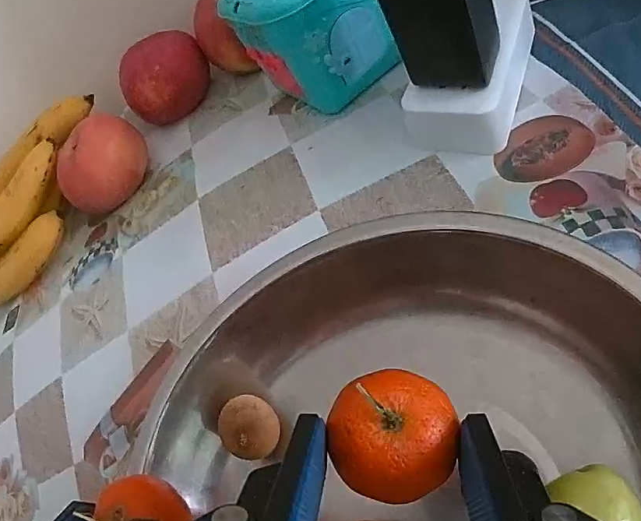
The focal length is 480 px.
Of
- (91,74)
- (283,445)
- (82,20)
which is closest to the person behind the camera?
(283,445)

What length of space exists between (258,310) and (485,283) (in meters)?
0.09

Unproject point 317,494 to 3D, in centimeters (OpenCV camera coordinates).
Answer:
(-0.2, 5.3, 10.0)

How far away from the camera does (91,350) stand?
0.898 feet

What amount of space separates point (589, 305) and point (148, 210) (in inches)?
10.79

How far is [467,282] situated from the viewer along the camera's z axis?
17.7 centimetres

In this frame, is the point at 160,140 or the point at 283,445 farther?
the point at 160,140

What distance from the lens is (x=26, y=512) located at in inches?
9.63

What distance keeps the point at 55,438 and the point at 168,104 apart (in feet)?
0.81

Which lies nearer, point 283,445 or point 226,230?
point 283,445

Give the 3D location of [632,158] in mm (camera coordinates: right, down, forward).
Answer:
(141, -51, 183)

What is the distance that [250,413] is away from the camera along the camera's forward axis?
7.15 inches

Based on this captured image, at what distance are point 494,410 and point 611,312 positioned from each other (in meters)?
0.06

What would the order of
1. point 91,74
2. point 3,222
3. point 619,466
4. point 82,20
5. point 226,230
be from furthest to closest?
point 91,74 → point 82,20 → point 3,222 → point 226,230 → point 619,466

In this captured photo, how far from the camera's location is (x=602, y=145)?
194 mm

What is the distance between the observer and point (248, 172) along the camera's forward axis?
28.5 cm

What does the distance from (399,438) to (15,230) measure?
349 mm

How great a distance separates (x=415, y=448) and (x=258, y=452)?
9.0cm

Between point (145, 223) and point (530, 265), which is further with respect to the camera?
point (145, 223)

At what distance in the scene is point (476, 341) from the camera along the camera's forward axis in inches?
6.91

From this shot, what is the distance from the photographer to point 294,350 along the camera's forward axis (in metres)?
0.20

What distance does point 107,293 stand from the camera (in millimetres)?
291

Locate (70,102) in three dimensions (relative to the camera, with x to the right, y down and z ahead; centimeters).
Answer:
(-20.8, -13.2, 33.9)
